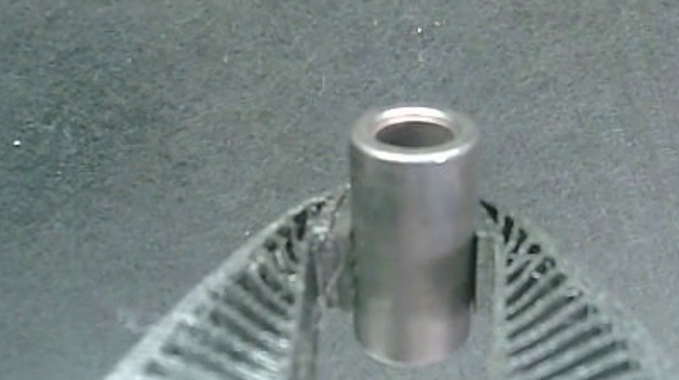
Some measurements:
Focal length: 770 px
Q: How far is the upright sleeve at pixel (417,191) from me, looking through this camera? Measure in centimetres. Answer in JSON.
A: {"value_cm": 11.3}
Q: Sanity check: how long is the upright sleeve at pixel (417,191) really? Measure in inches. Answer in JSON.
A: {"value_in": 1.6}
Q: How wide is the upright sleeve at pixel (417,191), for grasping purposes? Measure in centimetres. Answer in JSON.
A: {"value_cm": 1.9}
